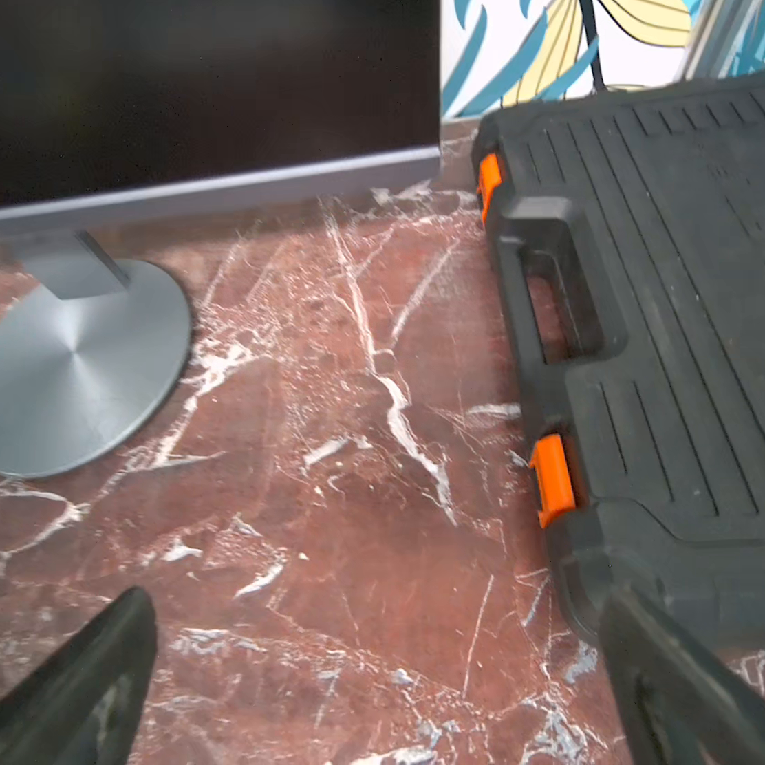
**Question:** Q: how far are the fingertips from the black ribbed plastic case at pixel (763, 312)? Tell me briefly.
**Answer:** That's about 11 inches.

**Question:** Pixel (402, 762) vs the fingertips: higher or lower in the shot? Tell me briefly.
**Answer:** In the shot, pixel (402, 762) appears lower than the fingertips.

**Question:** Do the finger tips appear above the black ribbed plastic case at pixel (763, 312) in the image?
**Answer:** No.

